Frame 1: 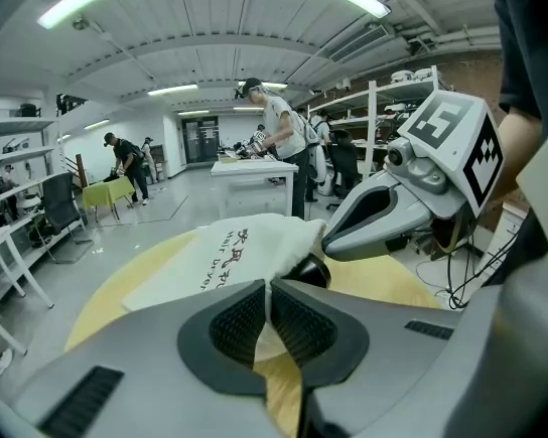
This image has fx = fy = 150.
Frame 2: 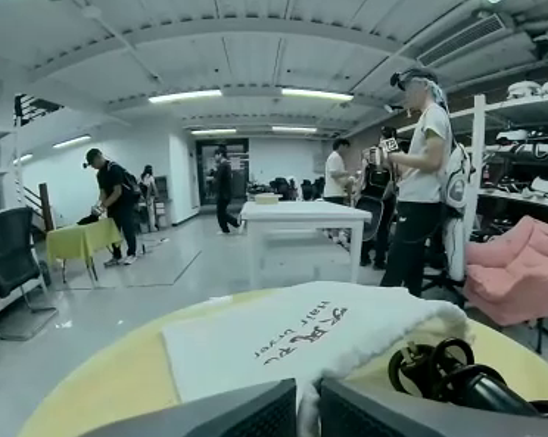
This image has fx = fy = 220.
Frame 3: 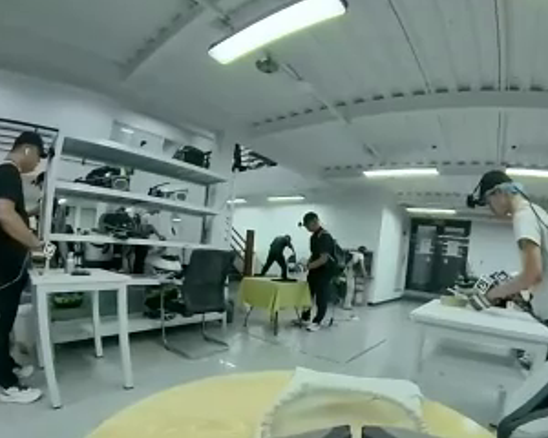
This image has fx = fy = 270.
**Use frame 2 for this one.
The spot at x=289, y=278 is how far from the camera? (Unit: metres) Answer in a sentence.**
The spot at x=289, y=278 sits 2.1 meters from the camera.

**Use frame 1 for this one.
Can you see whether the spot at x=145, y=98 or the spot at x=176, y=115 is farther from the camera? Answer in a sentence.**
Between the spot at x=145, y=98 and the spot at x=176, y=115, the greater distance from the camera belongs to the spot at x=176, y=115.

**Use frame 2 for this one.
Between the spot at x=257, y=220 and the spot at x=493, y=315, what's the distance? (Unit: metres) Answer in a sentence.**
The distance separating the spot at x=257, y=220 and the spot at x=493, y=315 is roughly 1.6 meters.

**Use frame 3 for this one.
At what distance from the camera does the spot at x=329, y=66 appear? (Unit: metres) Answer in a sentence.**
Measured from the camera, the spot at x=329, y=66 is 2.9 meters away.

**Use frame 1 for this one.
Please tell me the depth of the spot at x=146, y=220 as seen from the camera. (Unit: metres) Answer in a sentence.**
The range from the camera to the spot at x=146, y=220 is 2.0 meters.

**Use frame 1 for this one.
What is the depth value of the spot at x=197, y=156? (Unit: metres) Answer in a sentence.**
Measured from the camera, the spot at x=197, y=156 is 5.2 meters away.

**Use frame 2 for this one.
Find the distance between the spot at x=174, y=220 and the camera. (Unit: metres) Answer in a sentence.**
Along the camera's viewing axis, the spot at x=174, y=220 is 5.8 meters out.

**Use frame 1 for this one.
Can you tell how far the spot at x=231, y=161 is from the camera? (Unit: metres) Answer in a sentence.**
The z-distance from the camera to the spot at x=231, y=161 is 1.4 meters.

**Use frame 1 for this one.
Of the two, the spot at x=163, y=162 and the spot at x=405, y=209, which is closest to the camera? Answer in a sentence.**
For the spot at x=163, y=162 versus the spot at x=405, y=209, closer to the camera is the spot at x=405, y=209.

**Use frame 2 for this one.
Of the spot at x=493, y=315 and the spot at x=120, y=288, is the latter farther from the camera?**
yes

